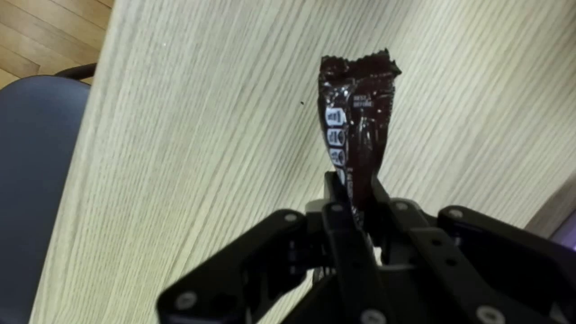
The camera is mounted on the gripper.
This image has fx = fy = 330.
Depth reading at the dark-brown glossy-wrapped snack bar at x=360, y=122? Answer: ~130 millimetres
Depth reading at the pale wood-grain table at x=202, y=113? Answer: ~239 millimetres
Depth reading at pixel x=5, y=201? Answer: ~541 millimetres
Depth reading at pixel x=475, y=283? Answer: ~81 millimetres
Depth reading at pixel x=476, y=303? Answer: ~74 millimetres
Depth reading at pixel x=293, y=40? Answer: ~225 millimetres
What's the distance to pixel x=182, y=70 from the camera position? Answer: ~231 millimetres
